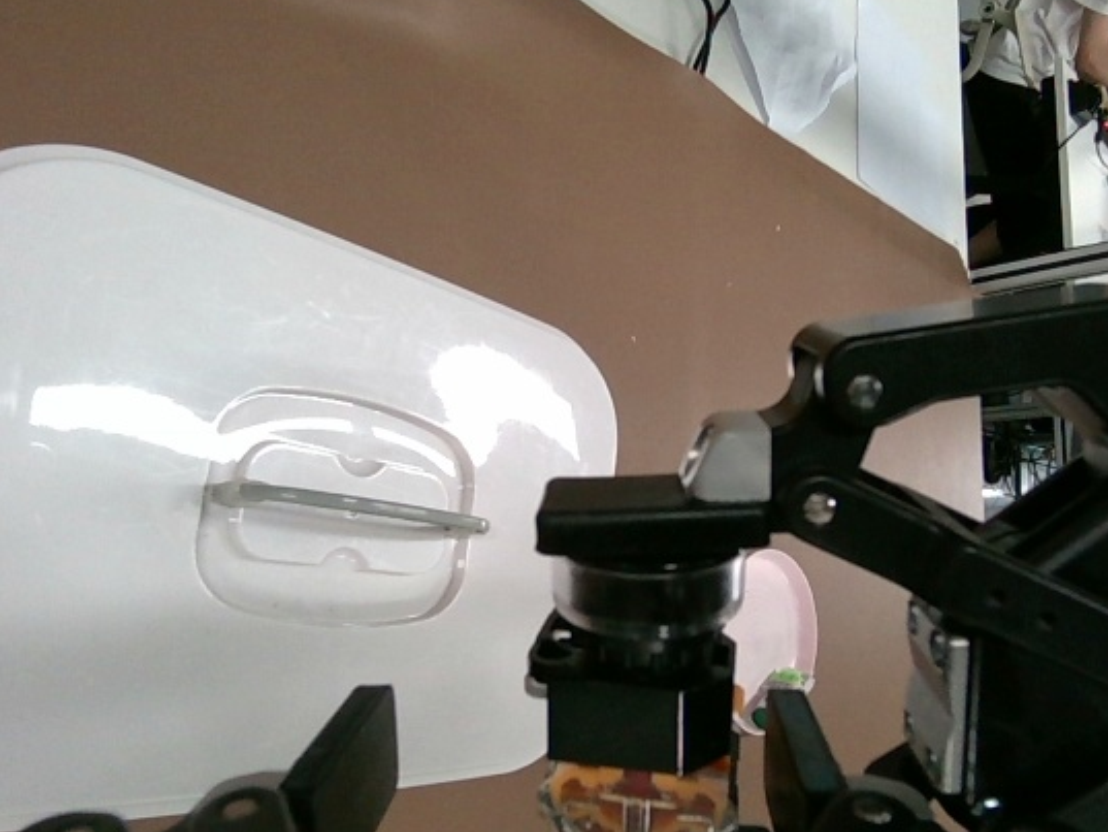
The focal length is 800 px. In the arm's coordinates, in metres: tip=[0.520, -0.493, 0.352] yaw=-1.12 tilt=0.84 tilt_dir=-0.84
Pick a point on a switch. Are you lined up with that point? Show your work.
Switch: at (634, 733)
Where the gripper would land if lowered vertically: (579, 747)
Gap right in the image ≈ -0.018 m (as if seen from straight overhead; perspective puts the point's pixel right of the landing spot)
Gap up in the image ≈ 0.011 m
Image right, in the arm's axes = (cos(yaw), sin(yaw)) = (cos(-1.12), sin(-1.12)) = (0.436, -0.900)
Image up, in the arm's axes = (-sin(yaw), cos(yaw)) = (0.900, 0.436)
Move = gap right × image right + gap up × image up = -0.018 × (0.436, -0.900) + 0.011 × (0.900, 0.436) = (0.002, 0.021) m
New position = tip + move = (0.520, -0.493) + (0.002, 0.021) = (0.522, -0.472) m
Distance to move = √(0.002² + 0.021²) = 0.021 m
Lined up (within 0.02 m)? 0.021 ≥ 0.02, so no
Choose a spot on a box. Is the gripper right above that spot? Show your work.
Box: at (211, 416)
Where the gripper would land if lowered vertically: (579, 747)
Gap right in the image ≈ -0.008 m
Gap up in the image ≈ 0.092 m
Image right, in the arm's axes = (cos(yaw), sin(yaw)) = (cos(-1.12), sin(-1.12)) = (0.436, -0.900)
Image up, in the arm's axes = (-sin(yaw), cos(yaw)) = (0.900, 0.436)
Move = gap right × image right + gap up × image up = -0.008 × (0.436, -0.900) + 0.092 × (0.900, 0.436) = (0.079, 0.047) m
New position = tip + move = (0.520, -0.493) + (0.079, 0.047) = (0.599, -0.446) m
Distance to move = √(0.079² + 0.047²) = 0.092 m
Lined up (within 0.02 m)? 0.092 ≥ 0.02, so no
